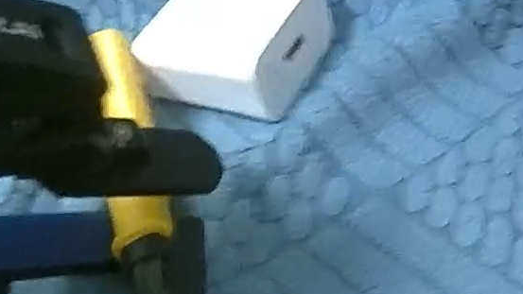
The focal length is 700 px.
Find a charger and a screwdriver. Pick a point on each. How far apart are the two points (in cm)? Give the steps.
Charger: pixel (234, 42), depth ≈ 22.1 cm
Screwdriver: pixel (139, 221), depth ≈ 19.8 cm
Difference across the image ≈ 6.7 cm
Depth difference = 22.1 - 19.8 = 2.3 cm
Total distance = √(difference across the image² + depth difference²) = √(6.7² + 2.3²) = 7.1 cm
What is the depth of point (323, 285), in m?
0.186
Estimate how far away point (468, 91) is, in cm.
20.5
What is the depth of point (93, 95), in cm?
13.6
